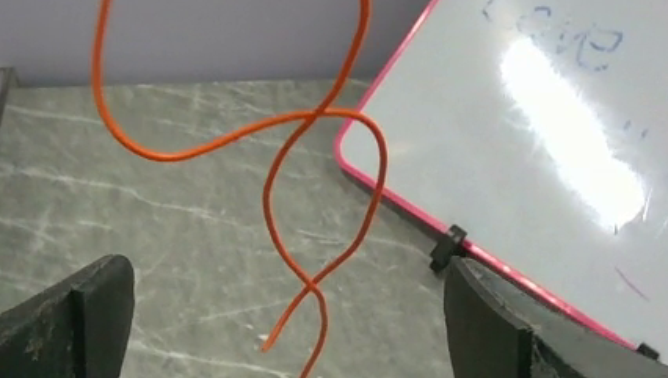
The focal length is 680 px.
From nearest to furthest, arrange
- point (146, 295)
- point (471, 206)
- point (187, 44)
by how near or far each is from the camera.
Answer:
point (146, 295)
point (471, 206)
point (187, 44)

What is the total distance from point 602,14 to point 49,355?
52.6 cm

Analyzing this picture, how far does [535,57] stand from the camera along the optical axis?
547 millimetres

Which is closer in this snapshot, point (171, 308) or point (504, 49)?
point (171, 308)

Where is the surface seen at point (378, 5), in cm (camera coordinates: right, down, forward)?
(4.4, -18.6, 69.0)

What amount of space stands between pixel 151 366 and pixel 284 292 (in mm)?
109

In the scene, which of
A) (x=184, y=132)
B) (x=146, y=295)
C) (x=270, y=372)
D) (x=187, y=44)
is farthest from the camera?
(x=187, y=44)

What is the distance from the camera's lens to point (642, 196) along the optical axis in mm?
481

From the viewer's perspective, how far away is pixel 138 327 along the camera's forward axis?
0.47 m

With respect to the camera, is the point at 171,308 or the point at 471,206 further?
the point at 471,206

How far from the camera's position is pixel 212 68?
696 millimetres

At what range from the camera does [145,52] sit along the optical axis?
0.67 m

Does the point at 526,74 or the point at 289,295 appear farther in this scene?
the point at 526,74

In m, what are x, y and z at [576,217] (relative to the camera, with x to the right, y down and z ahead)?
(0.174, 0.020, 0.495)

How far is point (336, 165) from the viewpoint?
2.006 ft

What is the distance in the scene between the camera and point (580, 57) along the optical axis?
531 millimetres

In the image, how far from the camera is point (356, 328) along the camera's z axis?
485 millimetres

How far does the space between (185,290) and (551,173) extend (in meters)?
0.28

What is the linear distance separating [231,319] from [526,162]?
0.818 feet

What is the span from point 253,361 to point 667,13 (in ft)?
1.30

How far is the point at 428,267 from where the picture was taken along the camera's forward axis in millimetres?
528

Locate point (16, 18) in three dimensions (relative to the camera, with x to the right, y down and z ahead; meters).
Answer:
(-0.294, -0.158, 0.617)

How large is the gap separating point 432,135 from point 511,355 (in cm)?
47.1
